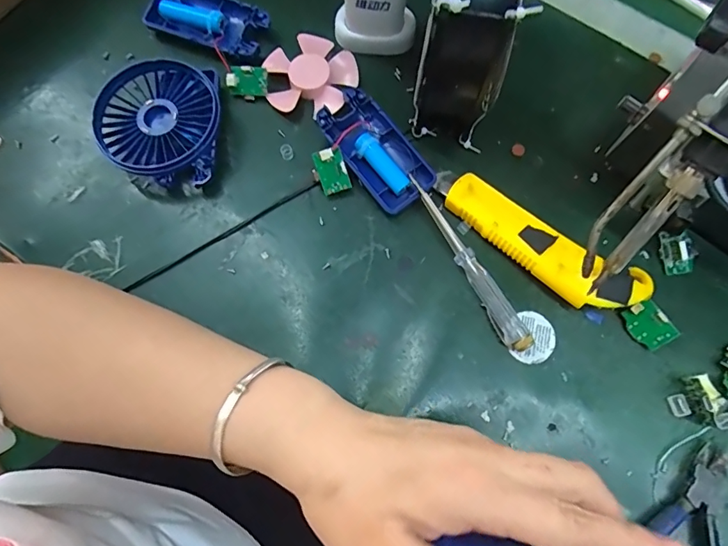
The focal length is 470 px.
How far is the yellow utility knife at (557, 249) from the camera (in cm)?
31.6
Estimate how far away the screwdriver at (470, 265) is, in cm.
31.9
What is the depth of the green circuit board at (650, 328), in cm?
30.6
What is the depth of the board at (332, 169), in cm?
33.2
